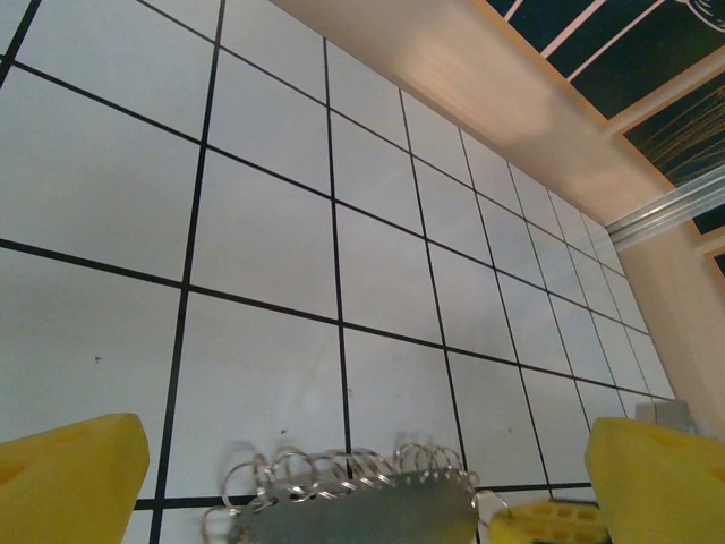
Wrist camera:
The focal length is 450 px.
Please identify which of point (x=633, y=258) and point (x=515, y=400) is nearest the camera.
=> point (x=515, y=400)
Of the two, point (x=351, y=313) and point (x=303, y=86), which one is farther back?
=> point (x=303, y=86)
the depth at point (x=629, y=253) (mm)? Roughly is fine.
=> around 811mm
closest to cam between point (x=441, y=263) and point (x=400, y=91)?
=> point (x=441, y=263)
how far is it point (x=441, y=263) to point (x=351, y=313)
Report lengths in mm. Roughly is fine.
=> around 127mm
